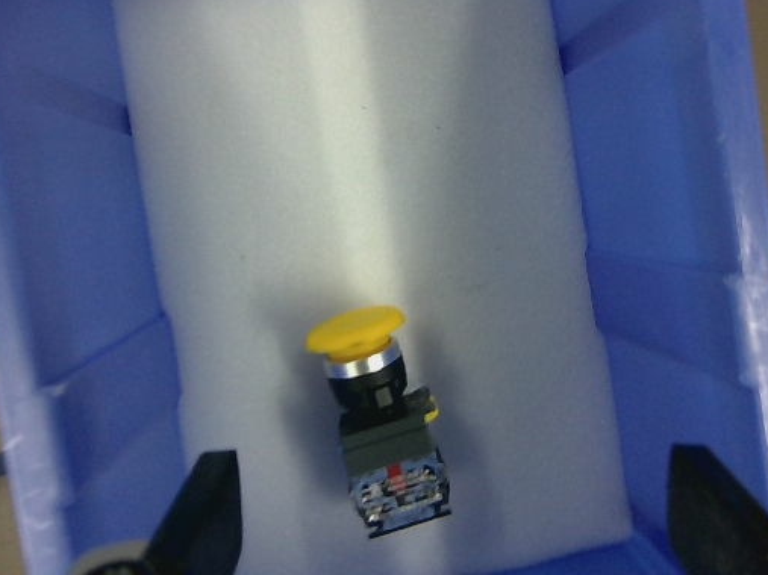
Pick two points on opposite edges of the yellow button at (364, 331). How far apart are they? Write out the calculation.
Physical span ≈ 3.8 cm
Opposite edges: (312, 352), (403, 316)
Span in the image = √((403 − 312)² + (352 − 316)²) = 98 px
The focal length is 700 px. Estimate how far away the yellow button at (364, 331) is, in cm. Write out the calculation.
Depth = focal length × physical span / span in the image = 700 × 3.8 / 98 = 27.1 cm
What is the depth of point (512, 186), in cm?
29.4
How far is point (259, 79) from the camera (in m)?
0.29
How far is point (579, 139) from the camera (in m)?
0.29
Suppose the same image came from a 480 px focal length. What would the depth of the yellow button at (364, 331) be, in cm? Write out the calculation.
Depth = focal length × physical span / span in the image = 480 × 3.8 / 98 = 18.6 cm
